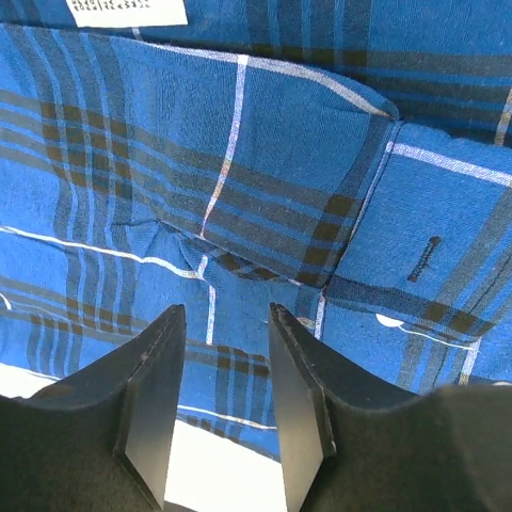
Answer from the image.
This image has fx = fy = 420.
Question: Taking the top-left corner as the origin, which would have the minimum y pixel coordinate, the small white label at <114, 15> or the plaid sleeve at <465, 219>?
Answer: The small white label

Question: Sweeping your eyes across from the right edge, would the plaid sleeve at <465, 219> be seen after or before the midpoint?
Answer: Before

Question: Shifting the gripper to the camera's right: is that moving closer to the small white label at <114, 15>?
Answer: No

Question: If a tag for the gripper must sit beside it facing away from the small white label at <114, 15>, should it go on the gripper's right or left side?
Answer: Right

